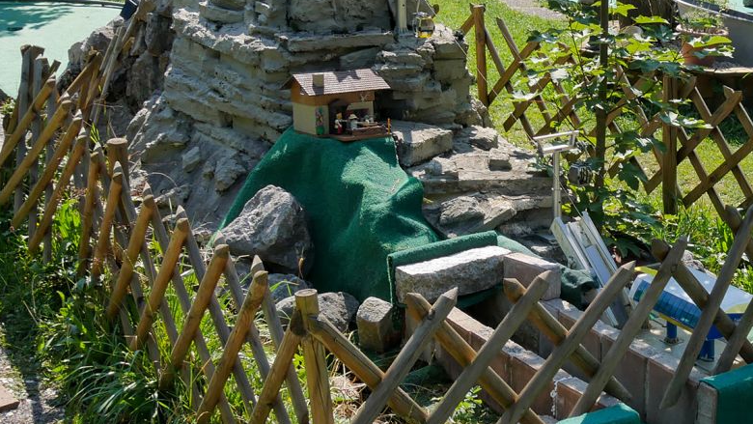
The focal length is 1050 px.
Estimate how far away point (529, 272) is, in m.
5.449
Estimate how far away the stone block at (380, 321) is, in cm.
555.9
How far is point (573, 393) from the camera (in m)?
4.562
